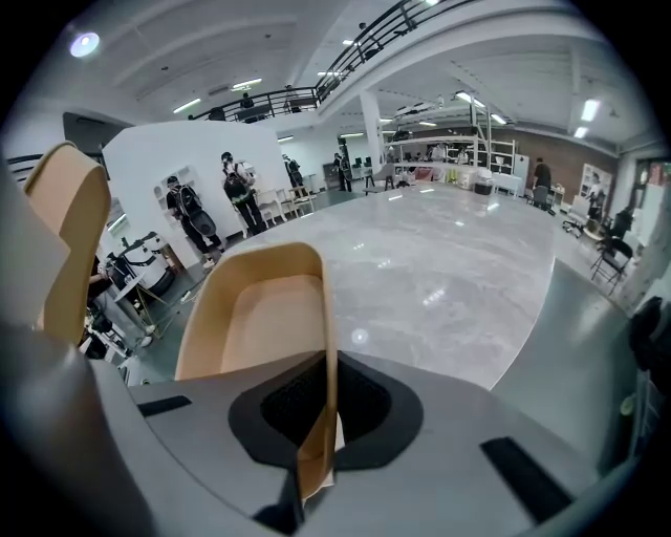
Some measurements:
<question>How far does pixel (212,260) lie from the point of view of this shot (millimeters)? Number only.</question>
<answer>2420</answer>
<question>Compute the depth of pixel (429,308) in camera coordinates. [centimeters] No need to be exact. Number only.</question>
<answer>17</answer>
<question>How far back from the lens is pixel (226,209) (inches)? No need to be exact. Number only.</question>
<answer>115</answer>
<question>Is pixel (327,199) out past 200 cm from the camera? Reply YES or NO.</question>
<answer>YES</answer>
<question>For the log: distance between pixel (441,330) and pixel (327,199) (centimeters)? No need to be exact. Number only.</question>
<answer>455</answer>
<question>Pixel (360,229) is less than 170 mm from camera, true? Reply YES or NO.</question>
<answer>NO</answer>
